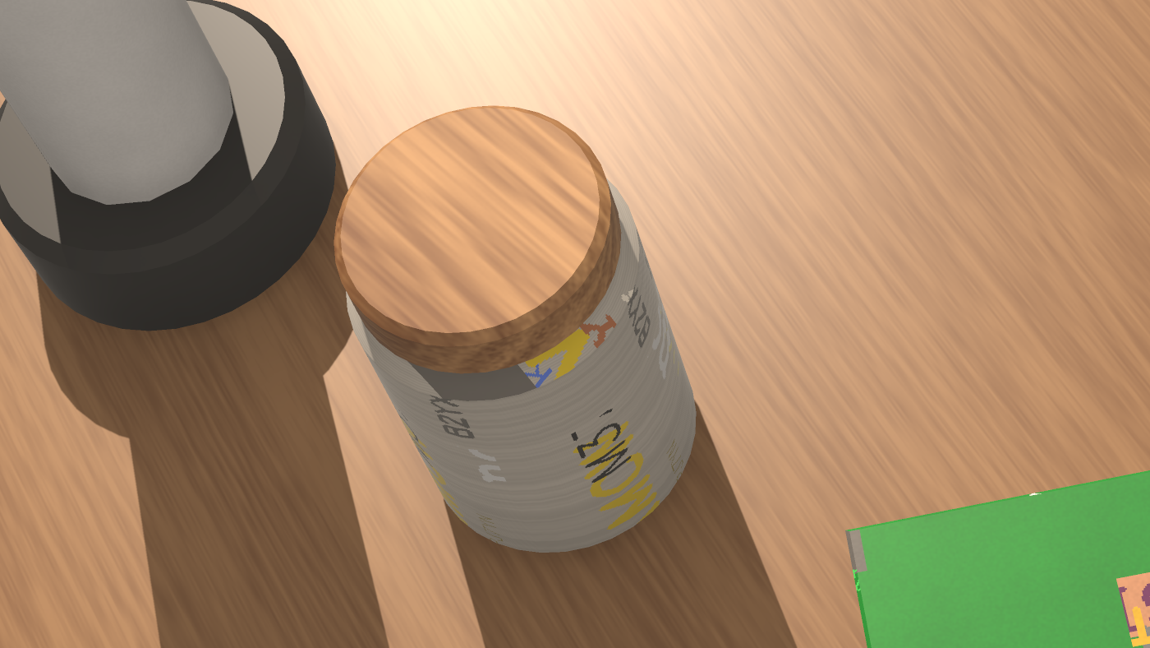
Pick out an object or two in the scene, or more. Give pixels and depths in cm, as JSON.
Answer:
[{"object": "jar", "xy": [517, 327], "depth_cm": 54.5}]

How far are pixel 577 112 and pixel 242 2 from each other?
10.4 centimetres

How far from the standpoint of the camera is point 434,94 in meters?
0.701

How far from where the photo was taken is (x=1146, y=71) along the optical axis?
66.1 cm

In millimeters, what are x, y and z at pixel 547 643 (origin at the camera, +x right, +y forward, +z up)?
(-6, 615, -72)

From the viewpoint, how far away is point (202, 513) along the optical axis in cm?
65.1

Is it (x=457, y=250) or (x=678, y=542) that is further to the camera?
(x=678, y=542)

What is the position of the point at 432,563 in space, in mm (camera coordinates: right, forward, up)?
(-33, 632, -55)

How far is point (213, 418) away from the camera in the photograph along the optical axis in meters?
0.665

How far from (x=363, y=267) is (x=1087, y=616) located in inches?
6.39

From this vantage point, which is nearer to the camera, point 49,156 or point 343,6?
point 49,156

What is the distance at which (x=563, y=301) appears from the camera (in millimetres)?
546

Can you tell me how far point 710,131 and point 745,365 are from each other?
6.8 cm

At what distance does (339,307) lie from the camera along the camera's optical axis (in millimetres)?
674

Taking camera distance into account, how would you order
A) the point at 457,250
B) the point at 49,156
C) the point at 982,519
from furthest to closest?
the point at 49,156
the point at 457,250
the point at 982,519

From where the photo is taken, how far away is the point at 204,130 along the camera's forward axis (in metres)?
0.654

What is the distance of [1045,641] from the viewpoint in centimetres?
50.2

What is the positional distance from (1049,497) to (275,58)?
0.809 ft
